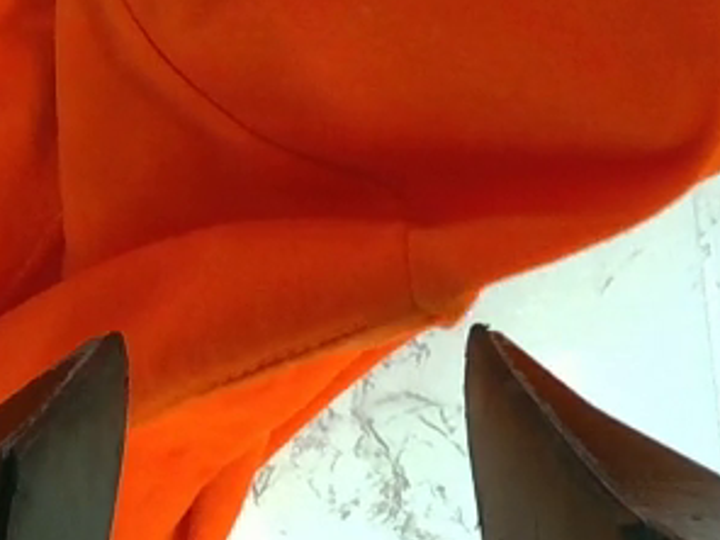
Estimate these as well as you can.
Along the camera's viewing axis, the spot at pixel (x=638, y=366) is 272 mm out.
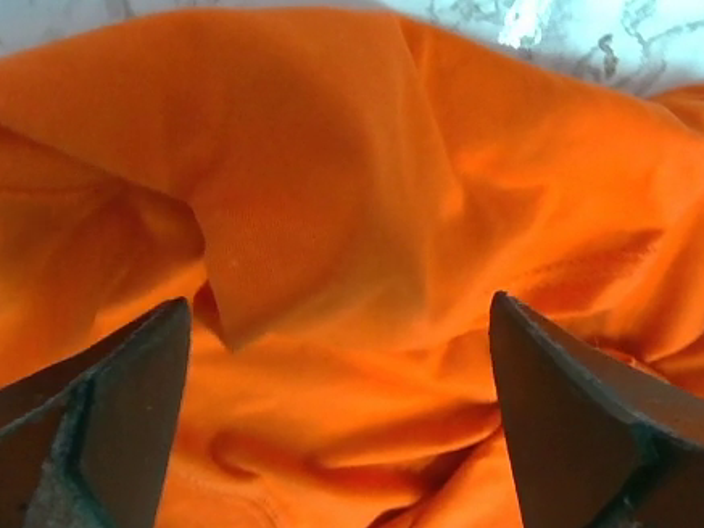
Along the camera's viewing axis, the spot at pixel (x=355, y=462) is 227 mm out.
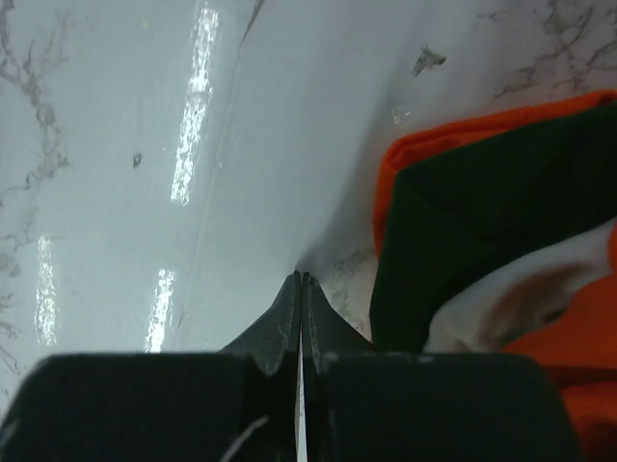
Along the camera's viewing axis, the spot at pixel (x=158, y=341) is 177 mm out.
